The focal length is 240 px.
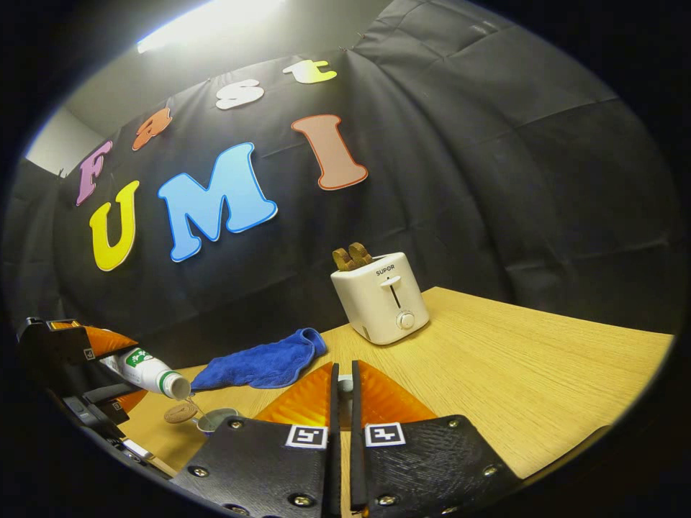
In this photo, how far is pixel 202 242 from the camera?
0.573 m

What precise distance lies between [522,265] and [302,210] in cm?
59.1

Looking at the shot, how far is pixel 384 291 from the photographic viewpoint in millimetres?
367

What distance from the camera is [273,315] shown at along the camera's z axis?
1.965ft

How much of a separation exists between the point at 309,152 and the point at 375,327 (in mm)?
603

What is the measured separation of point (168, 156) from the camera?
22.62 inches

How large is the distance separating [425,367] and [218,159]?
0.813 meters

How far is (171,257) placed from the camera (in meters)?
0.557

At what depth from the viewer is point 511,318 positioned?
0.879 feet

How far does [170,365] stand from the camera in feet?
1.797

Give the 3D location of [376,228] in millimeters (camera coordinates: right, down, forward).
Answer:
(90, -102, 665)

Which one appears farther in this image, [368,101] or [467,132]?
[368,101]

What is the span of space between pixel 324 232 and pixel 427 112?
20.70 inches

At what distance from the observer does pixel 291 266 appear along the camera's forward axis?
61.1 cm

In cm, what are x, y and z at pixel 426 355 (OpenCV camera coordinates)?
(11.6, 15.5, 28.6)

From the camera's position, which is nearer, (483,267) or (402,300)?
(402,300)
